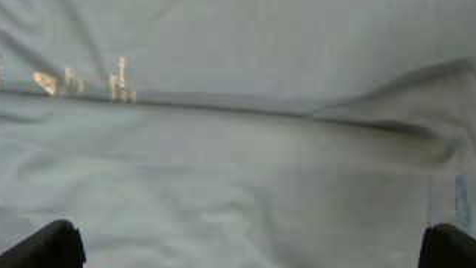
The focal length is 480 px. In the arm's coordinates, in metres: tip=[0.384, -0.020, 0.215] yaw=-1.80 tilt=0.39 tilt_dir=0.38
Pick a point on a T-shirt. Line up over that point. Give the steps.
T-shirt: pixel (187, 54)
Spot straight below the gripper: (329, 88)
Offset right in the image ≈ -0.098 m
Offset up in the image ≈ 0.020 m
Image right, in the arm's axes = (cos(yaw), sin(yaw)) = (cos(-1.80), sin(-1.80)) = (-0.227, -0.974)
Image up, in the arm's axes = (-sin(yaw), cos(yaw)) = (0.974, -0.227)
Move = offset right × image right + offset up × image up = -0.098 × (-0.227, -0.974) + 0.020 × (0.974, -0.227) = (0.042, 0.091) m
Target = tip + move = (0.384, -0.020) + (0.042, 0.091) = (0.426, 0.071) m
Length of the move = √(0.042² + 0.091²) = 0.100 m
Lined up before moving (within 0.02 m)? 0.100 ≥ 0.02, so no
